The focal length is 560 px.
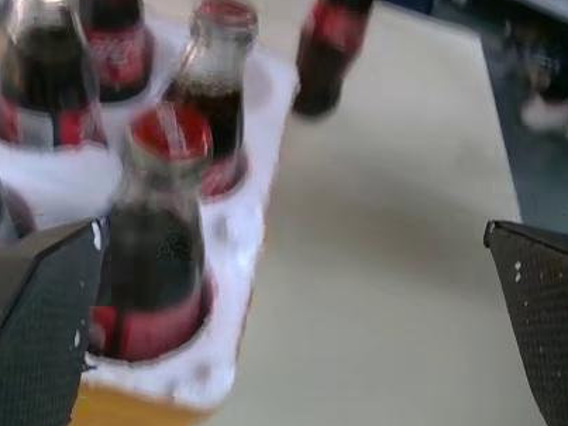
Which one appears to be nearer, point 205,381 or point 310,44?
point 205,381

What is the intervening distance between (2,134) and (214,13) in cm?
11.9

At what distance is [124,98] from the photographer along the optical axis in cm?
33.5

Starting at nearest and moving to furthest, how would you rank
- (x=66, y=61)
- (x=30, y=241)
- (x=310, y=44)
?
(x=30, y=241), (x=66, y=61), (x=310, y=44)

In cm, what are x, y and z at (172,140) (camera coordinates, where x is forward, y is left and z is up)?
(16.5, 3.4, 2.2)

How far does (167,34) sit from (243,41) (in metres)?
0.14

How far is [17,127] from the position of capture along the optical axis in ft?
0.84

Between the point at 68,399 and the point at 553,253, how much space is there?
0.08 metres

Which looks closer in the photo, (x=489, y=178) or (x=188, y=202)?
(x=188, y=202)

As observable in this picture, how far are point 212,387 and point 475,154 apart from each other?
41.7 centimetres

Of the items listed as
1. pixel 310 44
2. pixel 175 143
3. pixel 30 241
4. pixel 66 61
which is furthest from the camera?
pixel 310 44

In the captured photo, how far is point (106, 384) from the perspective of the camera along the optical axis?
0.641ft

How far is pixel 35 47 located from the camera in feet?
0.78

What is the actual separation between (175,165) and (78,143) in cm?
13.4

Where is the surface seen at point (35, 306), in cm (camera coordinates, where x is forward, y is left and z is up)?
(7.0, 3.2, -1.2)

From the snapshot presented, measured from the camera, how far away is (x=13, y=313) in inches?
2.54

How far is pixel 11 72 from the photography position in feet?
0.80

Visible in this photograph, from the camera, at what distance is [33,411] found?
6.8 centimetres

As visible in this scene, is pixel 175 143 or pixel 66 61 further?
pixel 66 61

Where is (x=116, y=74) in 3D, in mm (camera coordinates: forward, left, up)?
(326, 101, 84)

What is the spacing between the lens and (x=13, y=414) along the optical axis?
6.3cm

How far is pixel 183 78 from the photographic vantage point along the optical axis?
244mm
